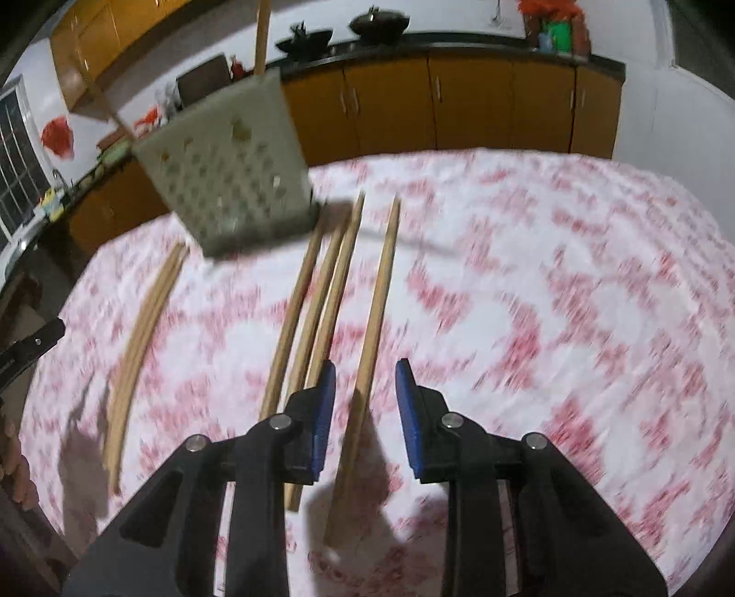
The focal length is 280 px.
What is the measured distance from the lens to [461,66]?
88.9 centimetres

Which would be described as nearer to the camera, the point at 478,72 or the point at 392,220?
the point at 392,220

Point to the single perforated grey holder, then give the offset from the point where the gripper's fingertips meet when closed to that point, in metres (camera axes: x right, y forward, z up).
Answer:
(229, 169), offset (-0.110, 0.060, 0.140)

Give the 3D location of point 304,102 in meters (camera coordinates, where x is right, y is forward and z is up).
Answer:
(-0.286, 1.058, 0.918)

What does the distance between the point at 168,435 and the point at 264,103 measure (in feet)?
0.783

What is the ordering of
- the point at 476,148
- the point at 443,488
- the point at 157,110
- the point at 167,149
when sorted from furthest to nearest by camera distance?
the point at 157,110, the point at 476,148, the point at 167,149, the point at 443,488

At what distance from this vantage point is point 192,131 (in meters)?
0.154

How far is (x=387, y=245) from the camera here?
21.8 centimetres

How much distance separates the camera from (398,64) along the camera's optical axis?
913mm

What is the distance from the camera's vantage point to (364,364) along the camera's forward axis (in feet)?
0.510

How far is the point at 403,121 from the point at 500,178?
1.131 meters

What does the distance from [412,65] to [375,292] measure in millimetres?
1268

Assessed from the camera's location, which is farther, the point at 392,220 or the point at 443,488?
the point at 392,220

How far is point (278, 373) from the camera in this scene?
161mm

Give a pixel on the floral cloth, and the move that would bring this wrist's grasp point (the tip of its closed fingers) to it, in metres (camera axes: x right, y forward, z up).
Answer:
[551, 275], offset (0.132, 0.042, 0.054)

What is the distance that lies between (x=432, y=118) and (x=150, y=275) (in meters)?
1.317

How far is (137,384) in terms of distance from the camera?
172 millimetres

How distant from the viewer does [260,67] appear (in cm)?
13.0

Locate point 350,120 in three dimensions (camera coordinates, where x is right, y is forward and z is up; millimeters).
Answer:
(-73, 1140, 847)
